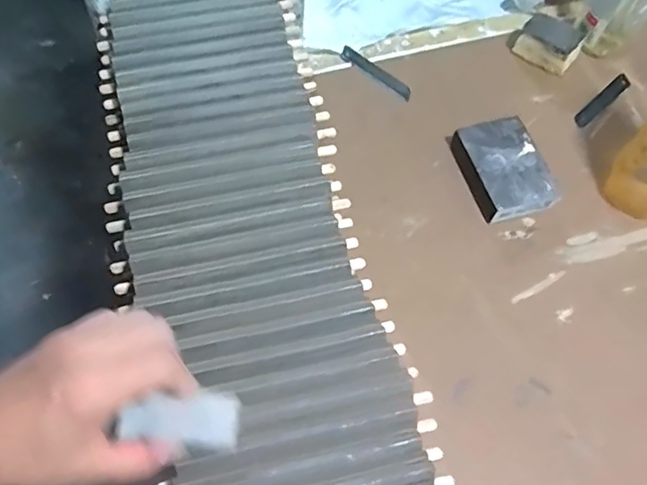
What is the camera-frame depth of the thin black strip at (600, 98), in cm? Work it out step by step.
Edges: (576, 125), (627, 78)
Physical size across the line of sight ≈ 7.5 cm
Apparent size = √((627 - 576)² + (125 - 78)²) = 69 px
Focal length ≈ 570 px
Depth = focal length · physical size / apparent size = 570 · 7.5 / 69 = 62.0 cm
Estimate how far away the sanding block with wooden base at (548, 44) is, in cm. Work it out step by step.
Edges: (522, 28), (578, 55)
Physical size across the line of sight ≈ 6.8 cm
Apparent size = √((578 - 522)² + (55 - 28)²) = 62 px
Depth = focal length · physical size / apparent size = 570 · 6.8 / 62 = 62.5 cm
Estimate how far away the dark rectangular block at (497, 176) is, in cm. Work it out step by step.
Edges: (480, 122), (527, 215)
Physical size across the line of sight ≈ 10.1 cm
Apparent size = √((527 - 480)² + (215 - 122)²) = 104 px
Depth = focal length · physical size / apparent size = 570 · 10.1 / 104 = 55.4 cm
